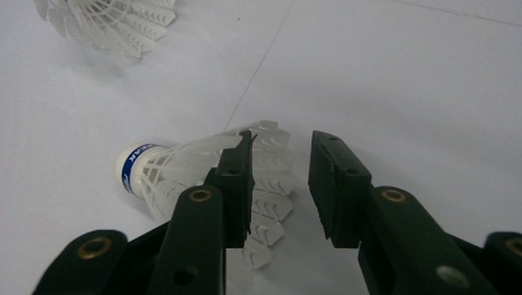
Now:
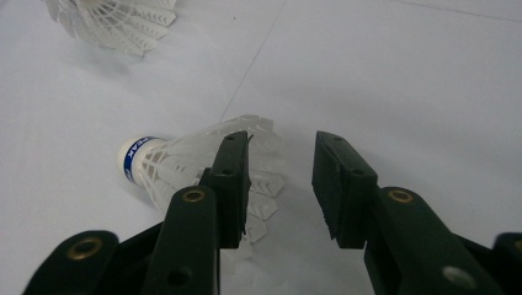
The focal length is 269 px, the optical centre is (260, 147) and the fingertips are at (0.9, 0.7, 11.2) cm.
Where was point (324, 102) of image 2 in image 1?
[332, 106]
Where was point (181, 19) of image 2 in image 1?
[181, 18]
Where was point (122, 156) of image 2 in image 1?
[120, 166]
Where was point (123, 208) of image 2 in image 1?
[119, 220]
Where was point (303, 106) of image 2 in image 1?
[311, 111]
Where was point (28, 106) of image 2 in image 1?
[16, 110]
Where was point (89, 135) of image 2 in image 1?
[82, 143]
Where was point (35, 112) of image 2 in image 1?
[22, 117]
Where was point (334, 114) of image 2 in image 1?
[342, 119]
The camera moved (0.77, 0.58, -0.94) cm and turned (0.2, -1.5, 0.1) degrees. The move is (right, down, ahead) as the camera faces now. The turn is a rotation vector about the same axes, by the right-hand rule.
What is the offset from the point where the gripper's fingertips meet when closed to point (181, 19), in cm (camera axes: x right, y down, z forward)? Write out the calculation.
Match in image 1: (181, 18)
Lens distortion: small
With the camera's turn undone = (181, 18) rotated by (-0.2, 1.5, -0.1) degrees = (188, 20)
Disparity in x = 188 − 181 = 7 px, too small to triangulate
Depth ≈ 18.7 cm
Right of the camera = (x − centre x) × depth / focal length = (181 − 260) × 18.7 / 269 = -5.5 cm
Down from the camera = (y − centre y) × depth / focal length = (19 − 147) × 18.7 / 269 = -8.9 cm
From the fingertips = (right, down, depth) − fingertips = (-5.5, -8.9, 18.7) − (0.9, 0.7, 11.2) = (-6.4, -9.6, 7.5) cm
Between the fingers? no
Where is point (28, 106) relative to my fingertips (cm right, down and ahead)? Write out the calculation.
Match in image 1: (16, 110)
Lens distortion: small
With the camera's turn undone = (16, 110) rotated by (-0.2, 1.5, -0.1) degrees = (29, 112)
Disparity in y = 112 − 106 = 6 px, too small to triangulate
Depth ≈ 18.1 cm
Right of the camera ≈ -15.8 cm
Down from the camera ≈ -2.8 cm
From the fingertips = (right, down, depth) − fingertips = (-15.8, -2.8, 18.1) − (0.9, 0.7, 11.2) = (-16.7, -3.5, 6.9) cm
Between the fingers? no
